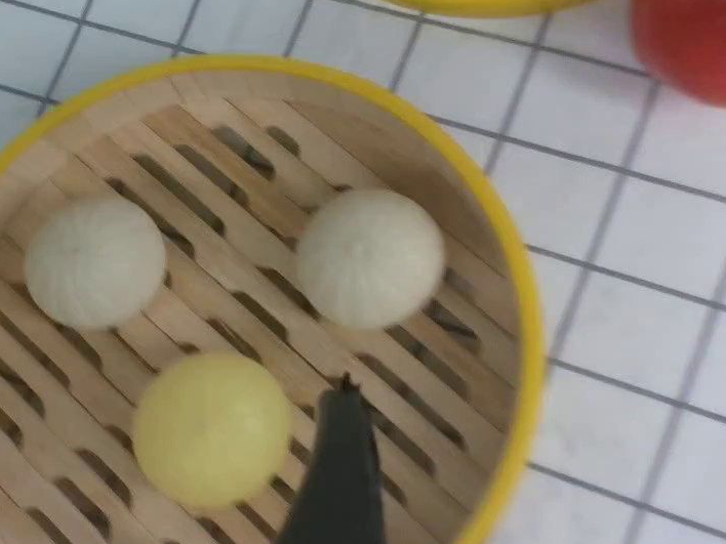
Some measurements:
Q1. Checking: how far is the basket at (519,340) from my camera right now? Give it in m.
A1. 0.312m

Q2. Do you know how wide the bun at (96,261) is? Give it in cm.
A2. 5.1cm

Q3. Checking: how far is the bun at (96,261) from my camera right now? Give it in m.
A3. 0.322m

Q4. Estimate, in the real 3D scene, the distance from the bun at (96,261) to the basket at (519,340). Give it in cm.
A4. 14.6cm

